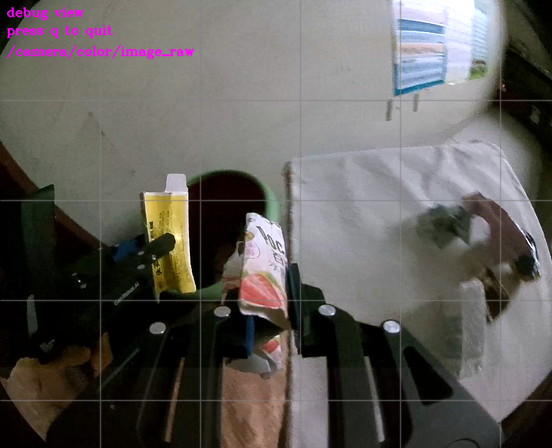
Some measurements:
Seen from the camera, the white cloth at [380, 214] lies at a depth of 28.7 cm.
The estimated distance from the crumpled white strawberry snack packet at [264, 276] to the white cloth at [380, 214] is 25.1 cm.
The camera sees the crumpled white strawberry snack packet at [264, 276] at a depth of 9.6 cm.
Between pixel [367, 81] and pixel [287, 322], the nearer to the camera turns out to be pixel [287, 322].
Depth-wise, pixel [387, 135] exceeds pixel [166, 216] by 46.5 cm.
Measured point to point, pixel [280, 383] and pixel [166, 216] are 22.0 cm apart.
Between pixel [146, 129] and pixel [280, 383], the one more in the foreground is pixel [280, 383].
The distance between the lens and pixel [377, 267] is 24.9 cm.
